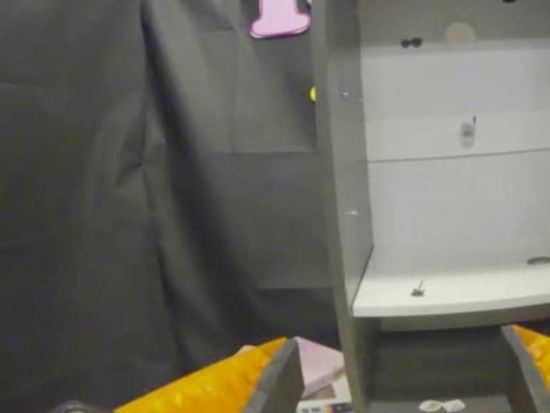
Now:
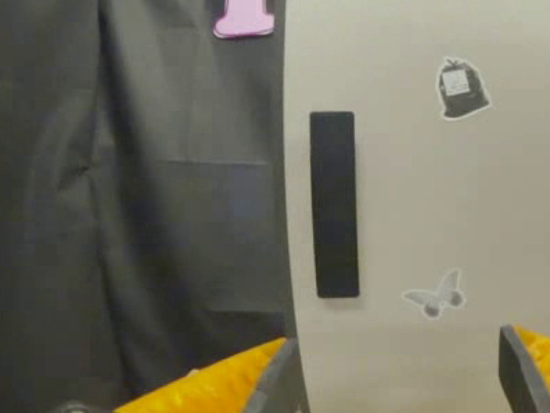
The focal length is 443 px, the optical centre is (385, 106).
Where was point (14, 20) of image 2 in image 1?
[64, 33]
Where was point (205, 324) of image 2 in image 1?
[256, 303]
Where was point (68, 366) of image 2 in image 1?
[127, 349]
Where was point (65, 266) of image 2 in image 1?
[124, 254]
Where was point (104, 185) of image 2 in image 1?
[157, 178]
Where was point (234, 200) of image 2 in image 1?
[279, 185]
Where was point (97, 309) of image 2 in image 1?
[154, 293]
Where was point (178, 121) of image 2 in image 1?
[223, 117]
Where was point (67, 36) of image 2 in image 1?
[114, 45]
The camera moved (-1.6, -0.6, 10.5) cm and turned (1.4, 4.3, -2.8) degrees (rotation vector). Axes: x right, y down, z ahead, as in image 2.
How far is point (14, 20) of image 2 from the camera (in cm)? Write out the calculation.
In image 1: (64, 33)
Lens distortion: too large to triangulate
Depth by eye ≈ 75.6 cm
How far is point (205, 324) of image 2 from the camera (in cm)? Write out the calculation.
In image 1: (256, 303)
Lens distortion: too large to triangulate
Depth by eye ≈ 91.7 cm
